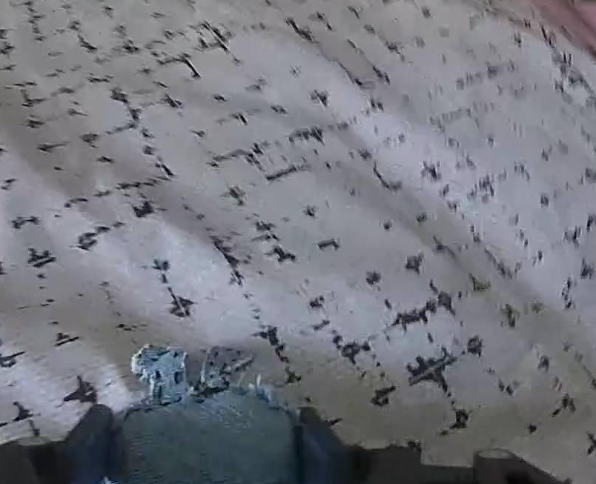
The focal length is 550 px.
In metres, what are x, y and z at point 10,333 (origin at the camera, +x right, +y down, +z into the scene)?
(-0.094, 0.029, 0.162)

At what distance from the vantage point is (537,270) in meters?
0.221

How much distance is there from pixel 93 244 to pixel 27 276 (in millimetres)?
27

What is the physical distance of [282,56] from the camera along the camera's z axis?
0.911 ft

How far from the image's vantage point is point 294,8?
0.307 metres

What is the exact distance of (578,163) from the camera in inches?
10.32

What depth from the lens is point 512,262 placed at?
0.221m

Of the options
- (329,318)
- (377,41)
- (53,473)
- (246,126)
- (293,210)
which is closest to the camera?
(53,473)

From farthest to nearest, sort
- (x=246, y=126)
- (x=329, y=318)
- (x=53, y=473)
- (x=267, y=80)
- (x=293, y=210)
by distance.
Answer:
(x=267, y=80) → (x=246, y=126) → (x=293, y=210) → (x=329, y=318) → (x=53, y=473)

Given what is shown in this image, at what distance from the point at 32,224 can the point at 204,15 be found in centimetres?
16.7

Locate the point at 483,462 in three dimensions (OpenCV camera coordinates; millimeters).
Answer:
(37, 40, 95)

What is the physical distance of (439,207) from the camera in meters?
0.232

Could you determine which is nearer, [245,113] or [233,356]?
[233,356]

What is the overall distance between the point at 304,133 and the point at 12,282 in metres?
0.140

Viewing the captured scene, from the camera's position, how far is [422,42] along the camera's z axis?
0.301 meters

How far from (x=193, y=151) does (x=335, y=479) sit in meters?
0.162

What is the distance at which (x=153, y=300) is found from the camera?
0.183 m

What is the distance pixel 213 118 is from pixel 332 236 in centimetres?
8.0

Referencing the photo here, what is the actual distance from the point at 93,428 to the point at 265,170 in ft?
0.457

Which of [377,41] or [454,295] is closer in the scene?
[454,295]

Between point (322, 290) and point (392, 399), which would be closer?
point (392, 399)

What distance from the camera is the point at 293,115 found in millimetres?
253

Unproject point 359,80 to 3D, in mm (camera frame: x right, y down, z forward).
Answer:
(33, -82, 274)
